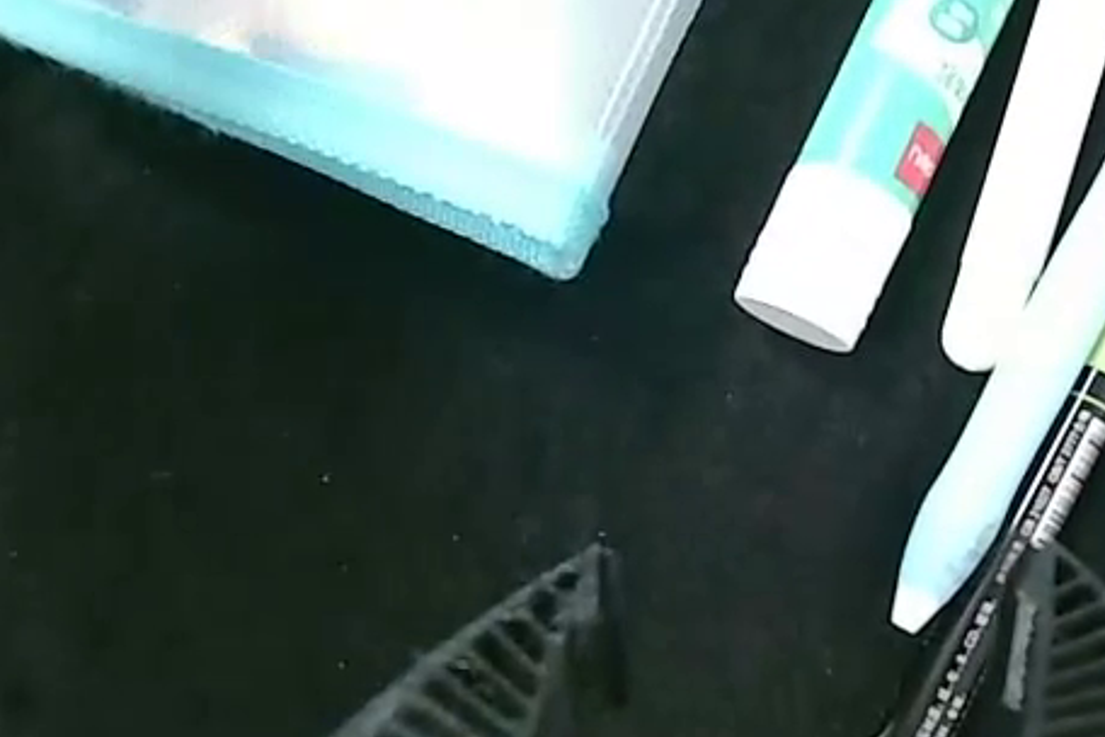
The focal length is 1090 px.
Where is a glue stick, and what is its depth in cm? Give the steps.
Position in the image: (909, 86)
Edges: (842, 65), (959, 119)
Size in the image = √((959 - 842)² + (119 - 65)²) = 129 px
Real size ≈ 1.9 cm
Depth = focal length · real size / size in the image = 1090 · 1.9 / 129 = 16.1 cm
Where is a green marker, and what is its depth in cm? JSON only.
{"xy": [1055, 459], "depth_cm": 16.2}
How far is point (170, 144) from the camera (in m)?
0.195
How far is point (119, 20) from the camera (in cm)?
17.5
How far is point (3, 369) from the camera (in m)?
0.196
